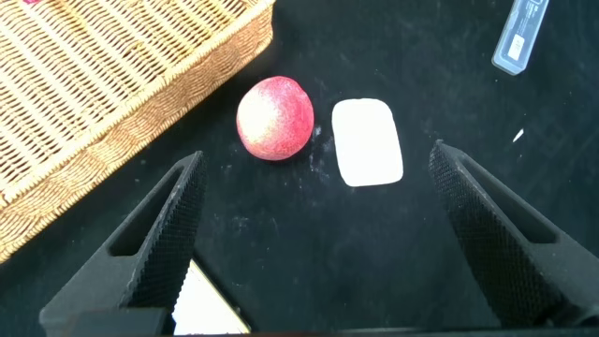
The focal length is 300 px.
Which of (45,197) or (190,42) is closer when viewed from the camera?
(45,197)

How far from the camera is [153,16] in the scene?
0.308 metres

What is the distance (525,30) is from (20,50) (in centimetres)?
55.3

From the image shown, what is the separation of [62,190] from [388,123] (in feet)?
0.969

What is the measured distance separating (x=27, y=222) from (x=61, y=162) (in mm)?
75

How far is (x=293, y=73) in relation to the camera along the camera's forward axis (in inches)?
12.67

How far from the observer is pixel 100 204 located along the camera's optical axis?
26.7cm

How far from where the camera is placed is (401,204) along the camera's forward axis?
0.302 meters

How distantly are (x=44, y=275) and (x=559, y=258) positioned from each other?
330mm

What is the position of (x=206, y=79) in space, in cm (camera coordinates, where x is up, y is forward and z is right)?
(8.1, 27.7, -8.0)

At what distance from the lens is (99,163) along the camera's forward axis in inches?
9.78

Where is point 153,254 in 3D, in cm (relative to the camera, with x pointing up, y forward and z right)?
(-2.2, 7.7, -3.6)

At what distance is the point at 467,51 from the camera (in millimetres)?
358

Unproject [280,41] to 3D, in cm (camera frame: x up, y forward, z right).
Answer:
(13.7, 32.9, -1.4)

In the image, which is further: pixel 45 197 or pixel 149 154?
pixel 149 154

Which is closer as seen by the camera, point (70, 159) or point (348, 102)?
point (70, 159)

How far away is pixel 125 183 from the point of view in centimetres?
27.4

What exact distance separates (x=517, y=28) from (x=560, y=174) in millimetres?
184

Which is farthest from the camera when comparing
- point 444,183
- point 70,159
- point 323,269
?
point 323,269

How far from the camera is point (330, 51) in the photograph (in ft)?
1.096

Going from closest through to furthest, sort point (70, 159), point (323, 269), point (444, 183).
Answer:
point (444, 183) → point (70, 159) → point (323, 269)

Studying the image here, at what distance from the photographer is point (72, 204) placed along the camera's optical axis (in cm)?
26.4

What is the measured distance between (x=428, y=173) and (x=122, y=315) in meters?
0.310
